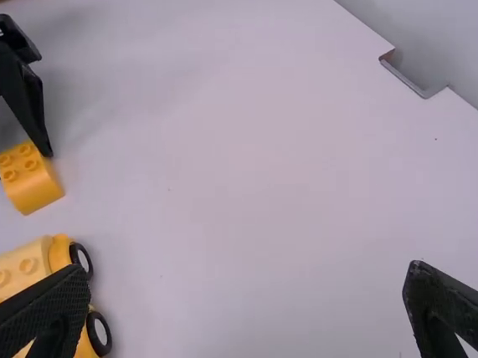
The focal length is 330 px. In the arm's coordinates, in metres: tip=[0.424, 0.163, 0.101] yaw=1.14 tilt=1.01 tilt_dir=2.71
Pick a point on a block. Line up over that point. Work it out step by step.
Block: at (30, 182)
Going straight down, the gripper lands at: (245, 326)
Error right in the picture ≈ -0.161 m
Error up in the picture ≈ 0.094 m
Picture right, in the arm's axes = (cos(yaw), sin(yaw)) = (cos(1.14), sin(1.14)) = (0.418, 0.909)
Picture up, in the arm's axes = (-sin(yaw), cos(yaw)) = (-0.909, 0.418)
Move = error right · picture right + error up · picture up = -0.161 · (0.418, 0.909) + 0.094 · (-0.909, 0.418) = (-0.153, -0.107) m
Goal = tip + move = (0.424, 0.163) + (-0.153, -0.107) = (0.271, 0.056) m
Length of the move = √((-0.153)² + (-0.107)²) = 0.187 m
Lined up already (within 0.02 m)? 0.187 ≥ 0.02, so no
